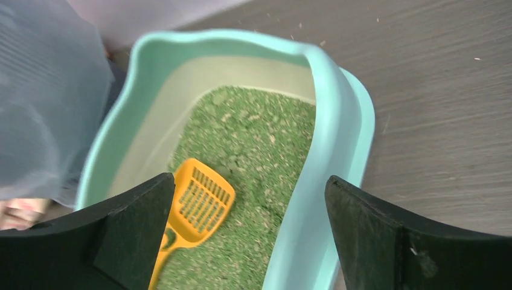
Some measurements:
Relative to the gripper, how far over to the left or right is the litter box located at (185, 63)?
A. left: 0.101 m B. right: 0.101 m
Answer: A
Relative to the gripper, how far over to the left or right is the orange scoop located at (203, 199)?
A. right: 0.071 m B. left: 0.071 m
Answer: B
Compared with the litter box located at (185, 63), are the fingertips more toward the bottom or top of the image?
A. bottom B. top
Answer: A
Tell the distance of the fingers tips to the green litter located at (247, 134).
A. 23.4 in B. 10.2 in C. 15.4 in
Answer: B
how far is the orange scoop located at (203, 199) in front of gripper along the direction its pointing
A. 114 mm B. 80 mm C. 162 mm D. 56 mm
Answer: A
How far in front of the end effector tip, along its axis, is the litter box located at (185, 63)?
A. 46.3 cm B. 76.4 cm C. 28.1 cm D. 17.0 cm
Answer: C
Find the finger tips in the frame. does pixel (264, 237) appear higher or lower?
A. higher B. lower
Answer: B
